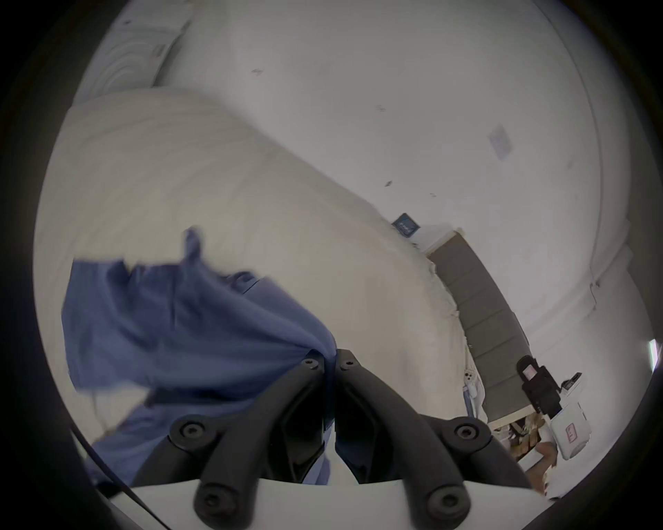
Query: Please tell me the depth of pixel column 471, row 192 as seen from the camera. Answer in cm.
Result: 104.1 cm
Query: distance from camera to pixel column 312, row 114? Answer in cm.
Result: 80.7 cm
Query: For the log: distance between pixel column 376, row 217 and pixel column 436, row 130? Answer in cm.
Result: 63.2 cm
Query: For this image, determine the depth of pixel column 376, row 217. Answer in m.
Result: 1.025 m
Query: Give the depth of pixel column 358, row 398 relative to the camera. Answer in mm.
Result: 66 mm
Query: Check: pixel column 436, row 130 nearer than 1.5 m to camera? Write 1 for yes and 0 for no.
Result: 1
